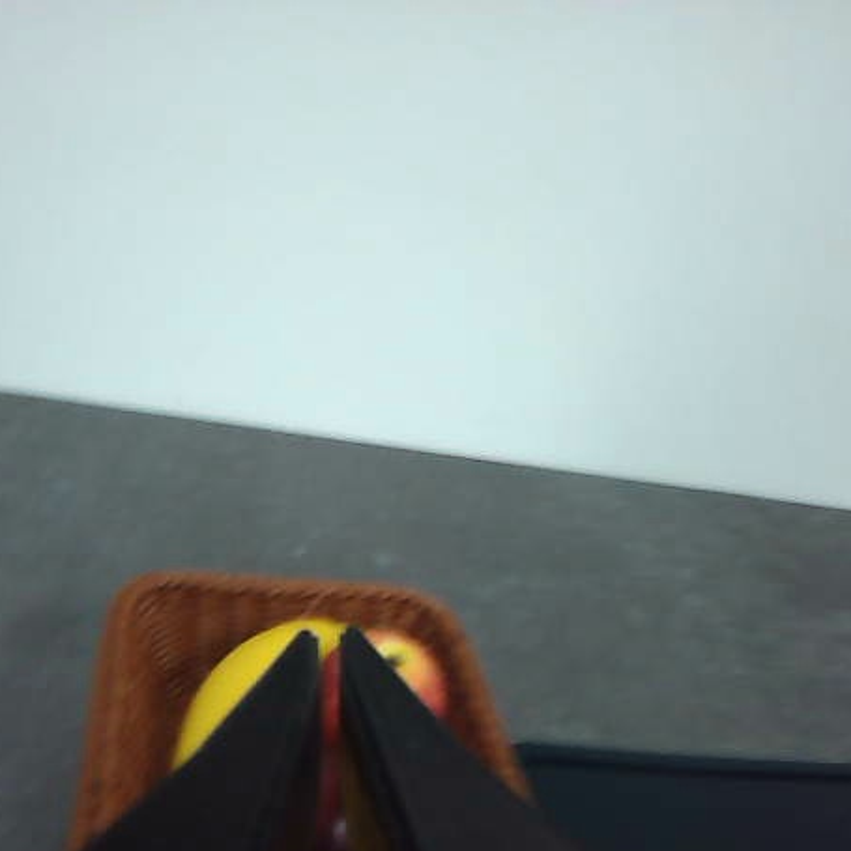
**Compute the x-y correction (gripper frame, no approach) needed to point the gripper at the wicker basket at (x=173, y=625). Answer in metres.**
left by 0.086 metres, down by 0.179 metres

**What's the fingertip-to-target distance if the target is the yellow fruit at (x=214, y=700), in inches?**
approx. 11.8 inches

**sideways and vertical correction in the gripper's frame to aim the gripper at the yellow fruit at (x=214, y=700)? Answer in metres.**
left by 0.056 metres, down by 0.182 metres

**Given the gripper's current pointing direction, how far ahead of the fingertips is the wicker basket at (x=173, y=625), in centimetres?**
approx. 29.2 centimetres

